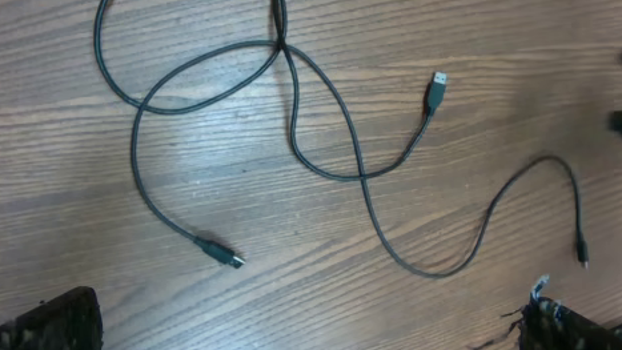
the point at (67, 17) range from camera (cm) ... 34.8
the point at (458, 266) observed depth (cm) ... 47.9
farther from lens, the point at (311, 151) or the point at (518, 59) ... point at (518, 59)
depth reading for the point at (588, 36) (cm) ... 52.1
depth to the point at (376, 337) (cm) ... 45.2
